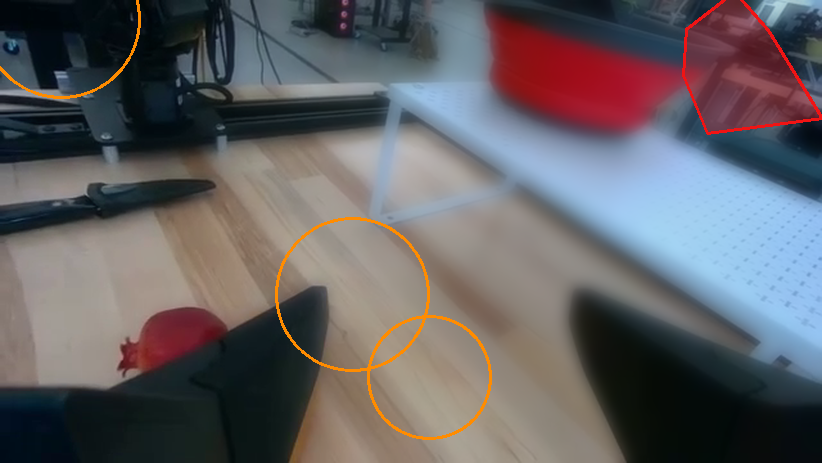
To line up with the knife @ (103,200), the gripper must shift left.
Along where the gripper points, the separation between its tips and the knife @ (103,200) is 23.2 centimeters.
